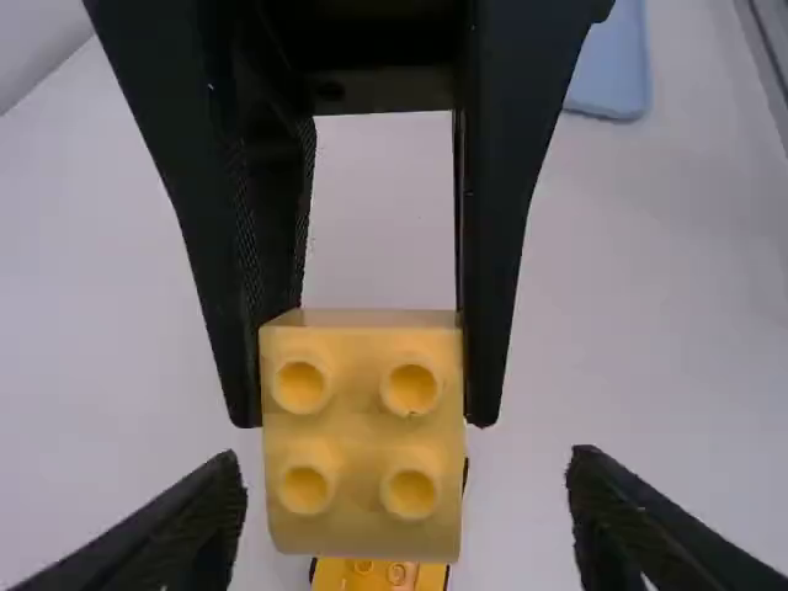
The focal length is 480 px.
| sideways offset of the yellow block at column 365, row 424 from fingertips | Left by 0.6 cm |
